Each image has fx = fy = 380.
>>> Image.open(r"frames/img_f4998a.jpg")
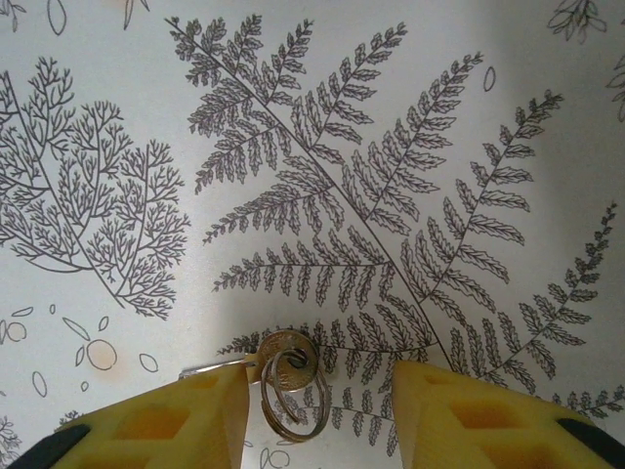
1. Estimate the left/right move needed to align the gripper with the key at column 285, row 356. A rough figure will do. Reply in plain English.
The arm's lateral step to align the jaws with the key at column 285, row 356 is 9 millimeters left.
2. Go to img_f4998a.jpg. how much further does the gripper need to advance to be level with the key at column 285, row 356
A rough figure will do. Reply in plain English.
Moving straight along its axis, the tool tip reaches the level of the key at column 285, row 356 after 7 millimeters.
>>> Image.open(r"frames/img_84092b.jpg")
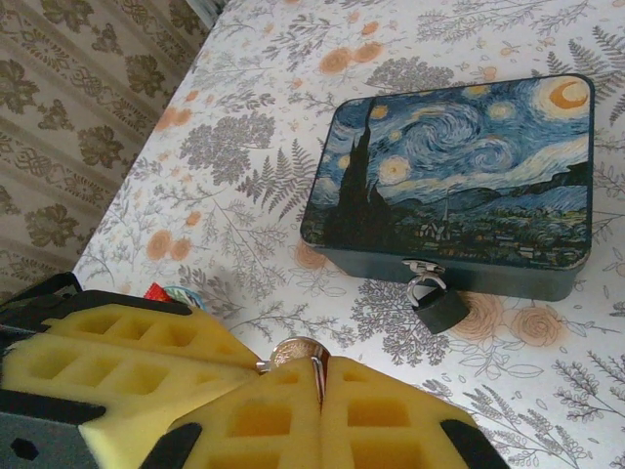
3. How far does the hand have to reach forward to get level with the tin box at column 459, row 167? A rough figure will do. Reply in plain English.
The remaining forward travel before the fingers are even with the tin box at column 459, row 167 is 166 millimeters.
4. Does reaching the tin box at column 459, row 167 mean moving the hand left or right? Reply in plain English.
In this image, the tin box at column 459, row 167 sits on the gripper's right.
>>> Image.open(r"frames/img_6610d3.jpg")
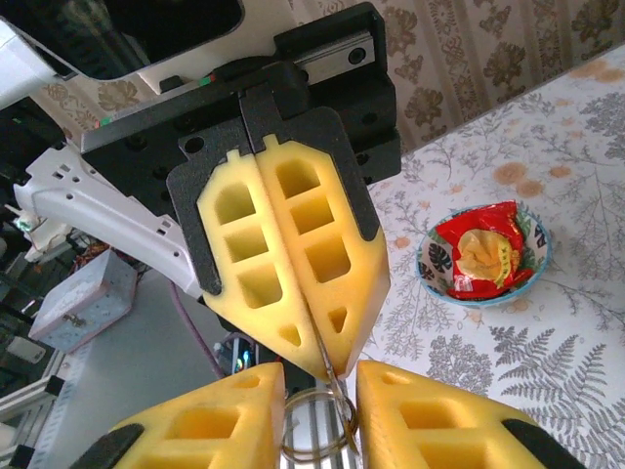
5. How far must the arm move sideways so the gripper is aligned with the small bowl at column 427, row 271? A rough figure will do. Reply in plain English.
The side offset from the fingertips to the small bowl at column 427, row 271 works out to 117 millimeters right.
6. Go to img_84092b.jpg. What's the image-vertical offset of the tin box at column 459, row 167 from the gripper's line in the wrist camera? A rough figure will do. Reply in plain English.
The TCP, moving up or down in the tool frame to center on the tin box at column 459, row 167, needs to go 8 millimeters up.
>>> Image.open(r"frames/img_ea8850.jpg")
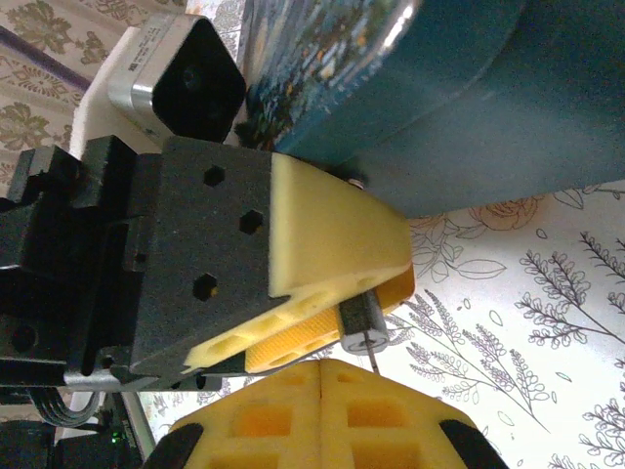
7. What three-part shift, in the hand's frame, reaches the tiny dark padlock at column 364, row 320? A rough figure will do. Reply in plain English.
The hand-frame displacement from the fingertips to the tiny dark padlock at column 364, row 320 is 11 millimeters right, 12 millimeters up and 8 millimeters forward.
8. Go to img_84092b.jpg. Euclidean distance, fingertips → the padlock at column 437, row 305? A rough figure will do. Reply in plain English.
From the fingertips, the distance to the padlock at column 437, row 305 comes to 185 millimeters.
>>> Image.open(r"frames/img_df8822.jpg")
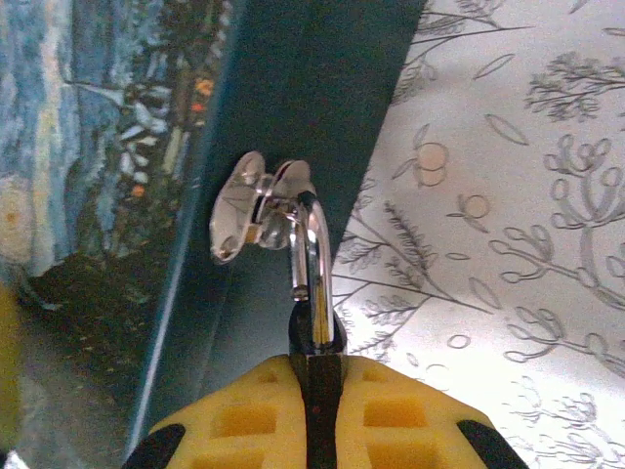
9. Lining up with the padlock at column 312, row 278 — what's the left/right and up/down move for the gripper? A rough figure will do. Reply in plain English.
To face the padlock at column 312, row 278 head-on, the hand should translate 2 millimeters left and 32 millimeters up.
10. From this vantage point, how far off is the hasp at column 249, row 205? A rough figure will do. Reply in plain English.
Looking through the camera, the hasp at column 249, row 205 is about 71 millimeters away.
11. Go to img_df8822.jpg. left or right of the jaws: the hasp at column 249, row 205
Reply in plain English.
With the gripper as reference, the hasp at column 249, row 205 sits to the left.
